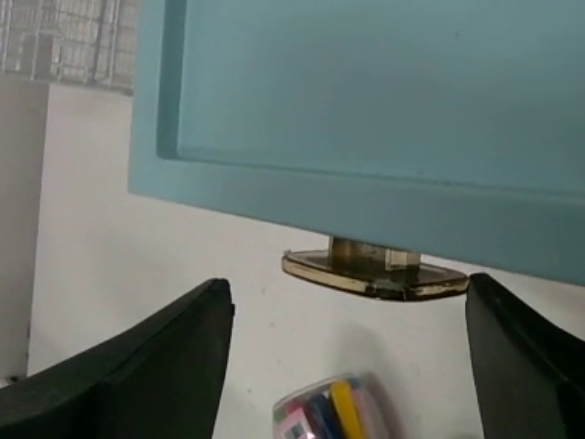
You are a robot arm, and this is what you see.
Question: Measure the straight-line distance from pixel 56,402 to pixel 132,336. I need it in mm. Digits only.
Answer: 29

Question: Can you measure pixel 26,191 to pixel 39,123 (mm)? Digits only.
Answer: 90

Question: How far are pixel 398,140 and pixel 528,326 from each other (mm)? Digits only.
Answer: 48

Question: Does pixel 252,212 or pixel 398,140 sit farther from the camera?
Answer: pixel 252,212

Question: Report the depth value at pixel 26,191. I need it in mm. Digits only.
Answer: 843

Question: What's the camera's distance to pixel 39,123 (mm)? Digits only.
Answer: 834

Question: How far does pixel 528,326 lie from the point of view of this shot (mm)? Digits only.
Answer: 101

